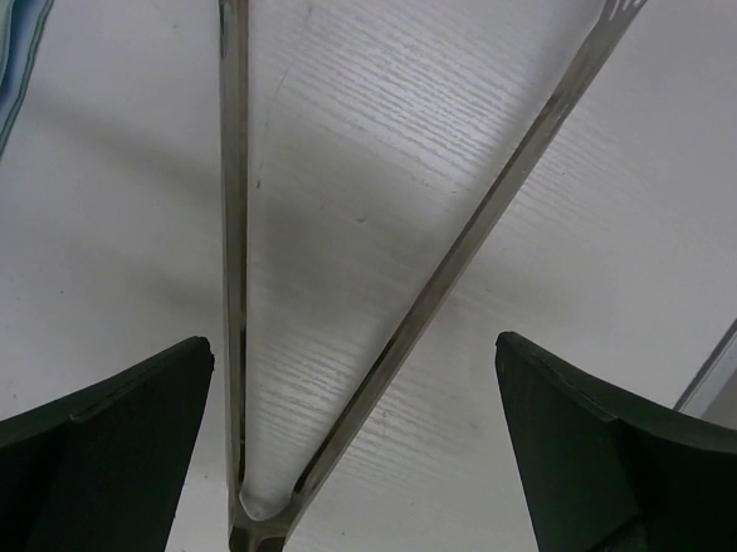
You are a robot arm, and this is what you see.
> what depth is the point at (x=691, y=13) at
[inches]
Roughly 6.2 inches from the viewpoint.
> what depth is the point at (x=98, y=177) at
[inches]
Roughly 6.6 inches from the viewpoint.
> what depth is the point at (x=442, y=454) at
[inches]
Roughly 7.7 inches from the viewpoint.
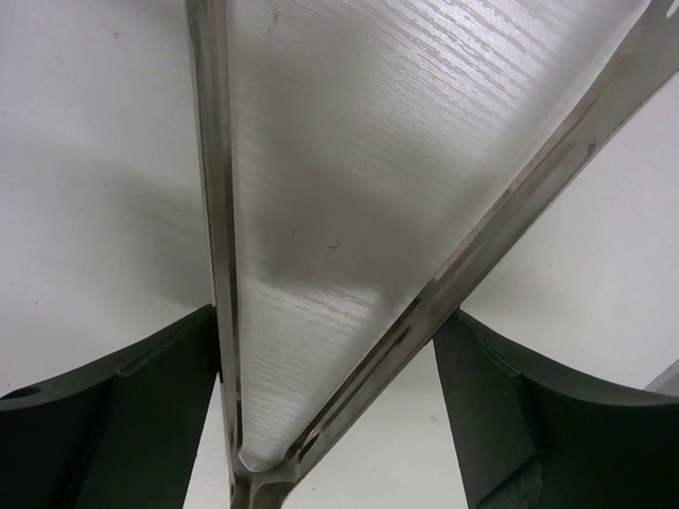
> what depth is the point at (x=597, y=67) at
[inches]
Roughly 4.5 inches from the viewpoint.
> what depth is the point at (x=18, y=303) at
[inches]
Roughly 6.1 inches from the viewpoint.
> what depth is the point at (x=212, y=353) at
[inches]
Roughly 5.4 inches from the viewpoint.
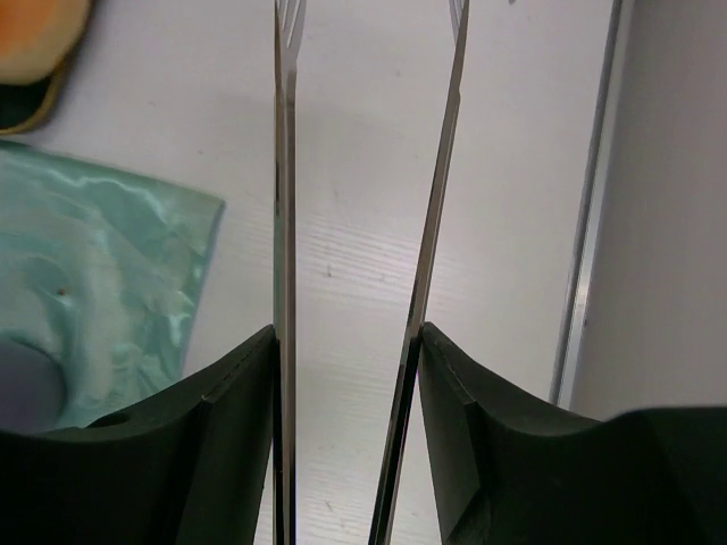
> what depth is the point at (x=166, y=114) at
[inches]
Roughly 12.2 inches from the viewpoint.
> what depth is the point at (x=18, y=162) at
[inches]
Roughly 11.3 inches from the viewpoint.
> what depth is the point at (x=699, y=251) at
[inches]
Roughly 11.2 inches from the viewpoint.
